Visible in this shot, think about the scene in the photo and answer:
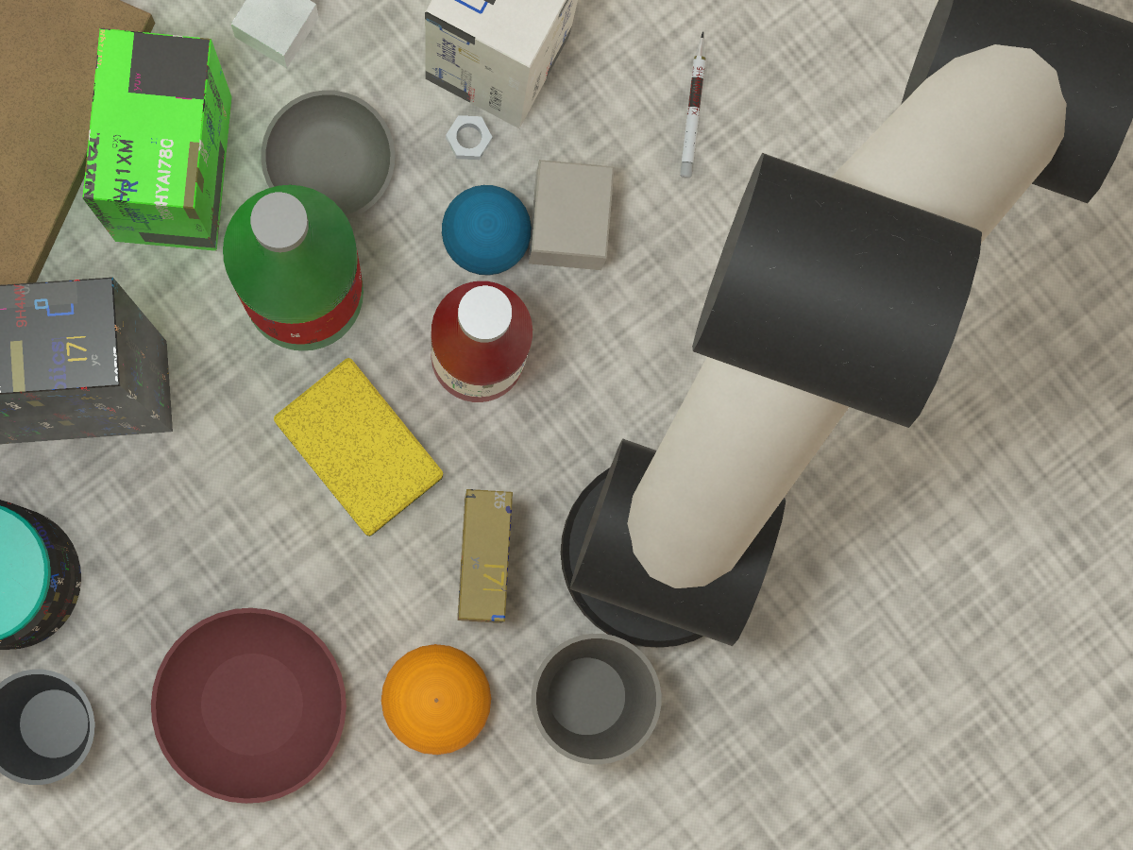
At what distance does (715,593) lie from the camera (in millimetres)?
1610

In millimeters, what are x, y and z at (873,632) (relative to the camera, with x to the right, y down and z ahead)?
(196, 132, 1817)

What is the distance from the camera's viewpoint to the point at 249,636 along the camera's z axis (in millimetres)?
1785

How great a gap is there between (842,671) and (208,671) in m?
0.401

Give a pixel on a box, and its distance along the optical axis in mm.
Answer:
(484, 555), 1719 mm

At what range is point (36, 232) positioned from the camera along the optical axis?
1.784 meters

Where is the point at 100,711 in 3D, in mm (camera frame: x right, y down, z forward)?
(-292, 180, 1790)

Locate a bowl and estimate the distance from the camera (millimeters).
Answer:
(330, 149), 1821 millimeters

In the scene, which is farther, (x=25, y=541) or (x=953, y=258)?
(x=25, y=541)

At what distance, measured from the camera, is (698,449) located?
4.612 feet

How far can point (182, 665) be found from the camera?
5.824ft

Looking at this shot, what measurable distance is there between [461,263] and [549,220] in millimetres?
63

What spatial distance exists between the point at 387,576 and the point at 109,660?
18.2 cm

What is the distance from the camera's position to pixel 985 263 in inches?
72.42

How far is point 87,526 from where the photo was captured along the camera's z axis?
70.80 inches

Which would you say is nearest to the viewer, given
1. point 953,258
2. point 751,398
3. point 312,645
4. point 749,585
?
point 953,258

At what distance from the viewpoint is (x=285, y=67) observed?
1827mm

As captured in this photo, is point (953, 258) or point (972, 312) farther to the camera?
point (972, 312)

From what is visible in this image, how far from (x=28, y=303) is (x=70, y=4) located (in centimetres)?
36.1
